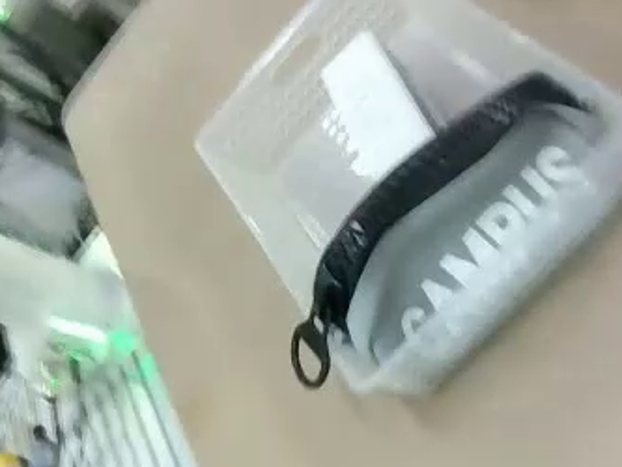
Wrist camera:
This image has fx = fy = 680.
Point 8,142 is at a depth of two hundred eight centimetres.
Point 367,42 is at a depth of forty-nine centimetres.
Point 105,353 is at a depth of eighty-six centimetres.
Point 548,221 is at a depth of thirty-six centimetres.
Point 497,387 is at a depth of thirty-eight centimetres.
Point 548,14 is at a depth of forty-seven centimetres.
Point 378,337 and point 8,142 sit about two hundred three centimetres from each other.
